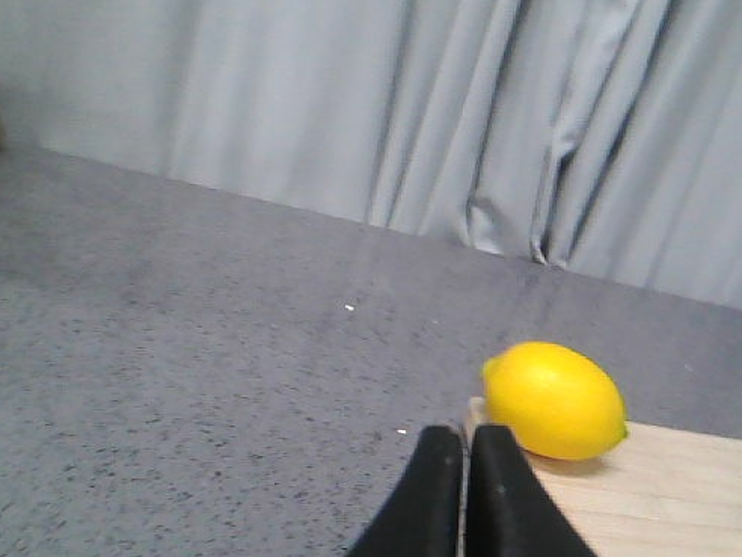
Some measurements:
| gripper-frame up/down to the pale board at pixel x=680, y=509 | 21.9 cm down |
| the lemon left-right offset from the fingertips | 5.7 cm to the right |
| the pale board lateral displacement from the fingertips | 13.0 cm to the right |
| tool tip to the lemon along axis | 26.2 cm |
